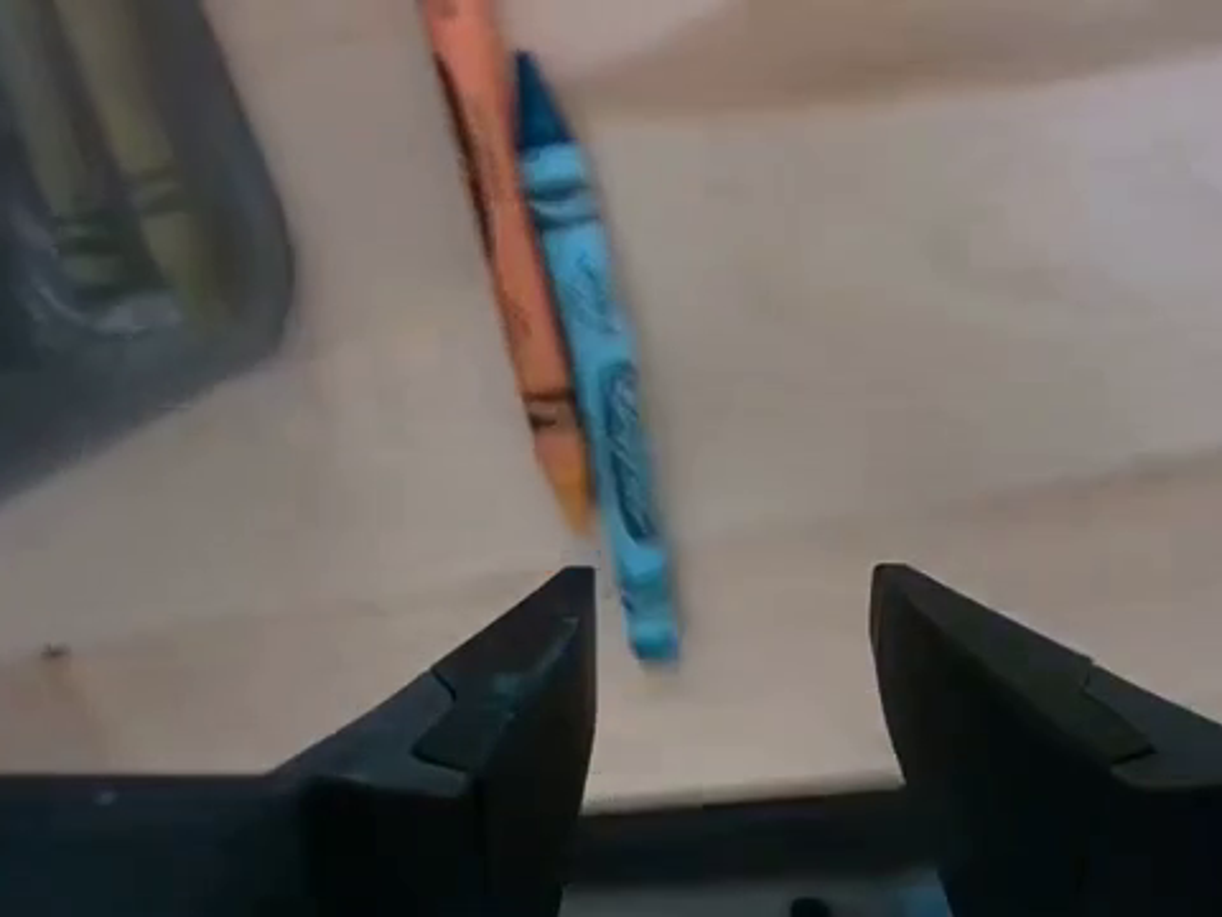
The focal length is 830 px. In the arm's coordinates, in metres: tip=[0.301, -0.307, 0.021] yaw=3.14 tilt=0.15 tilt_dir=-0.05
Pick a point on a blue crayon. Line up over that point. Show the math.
Blue crayon: pixel (594, 357)
Where the gripper would land: (755, 521)
Gap right in the image ≈ -0.025 m
Gap up in the image ≈ 0.028 m
Image right, in the arm's axes = (cos(yaw), sin(yaw)) = (cos(3.14), sin(3.14)) = (-1.000, 0.002)
Image up, in the arm's axes = (-sin(yaw), cos(yaw)) = (-0.002, -1.000)
Move = gap right · image right + gap up · image up = -0.025 · (-1.000, 0.002) + 0.028 · (-0.002, -1.000) = (0.025, -0.028) m
Goal = tip + move = (0.301, -0.307) + (0.025, -0.028) = (0.326, -0.335) m
Distance to move = √(0.025² + (-0.028)²) = 0.038 m
Lined up to begin with (within 0.02 m)? 0.038 ≥ 0.02, so no
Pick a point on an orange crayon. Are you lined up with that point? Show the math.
Orange crayon: pixel (505, 243)
Where the gripper would land: (755, 521)
Gap right in the image ≈ -0.038 m
Gap up in the image ≈ 0.045 m
Image right, in the arm's axes = (cos(yaw), sin(yaw)) = (cos(3.14), sin(3.14)) = (-1.000, 0.002)
Image up, in the arm's axes = (-sin(yaw), cos(yaw)) = (-0.002, -1.000)
Move = gap right · image right + gap up · image up = -0.038 · (-1.000, 0.002) + 0.045 · (-0.002, -1.000) = (0.038, -0.045) m
Goal = tip + move = (0.301, -0.307) + (0.038, -0.045) = (0.339, -0.352) m
Distance to move = √(0.038² + (-0.045)²) = 0.059 m
Lined up (within 0.02 m)? 0.059 ≥ 0.02, so no
